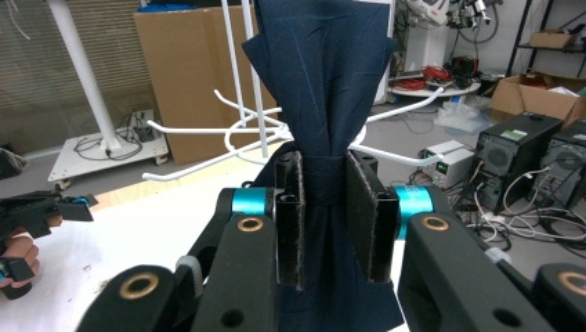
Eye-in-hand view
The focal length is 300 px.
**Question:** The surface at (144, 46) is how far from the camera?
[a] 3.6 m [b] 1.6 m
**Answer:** b

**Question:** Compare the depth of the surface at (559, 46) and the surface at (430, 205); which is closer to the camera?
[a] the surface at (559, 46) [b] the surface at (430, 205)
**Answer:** b

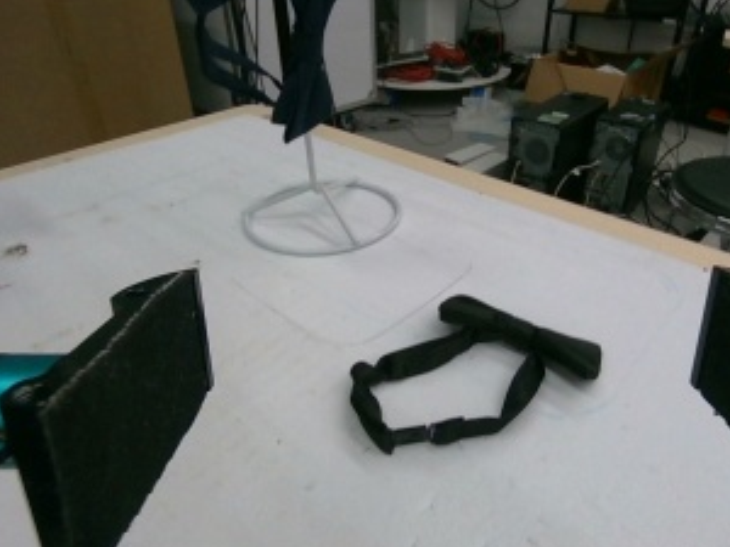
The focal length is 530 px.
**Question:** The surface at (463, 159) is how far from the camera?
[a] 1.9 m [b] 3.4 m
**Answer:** a

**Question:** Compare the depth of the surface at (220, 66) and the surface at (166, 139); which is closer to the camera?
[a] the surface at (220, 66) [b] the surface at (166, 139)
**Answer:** a

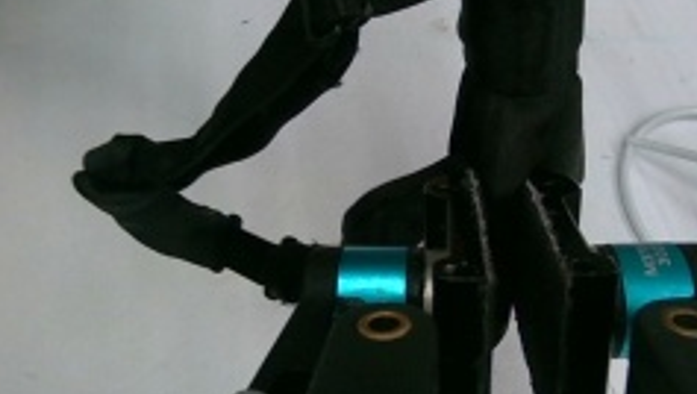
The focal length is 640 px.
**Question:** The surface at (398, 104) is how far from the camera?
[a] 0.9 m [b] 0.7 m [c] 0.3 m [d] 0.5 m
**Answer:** c

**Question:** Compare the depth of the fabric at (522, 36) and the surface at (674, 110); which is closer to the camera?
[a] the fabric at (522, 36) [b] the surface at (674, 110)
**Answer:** a

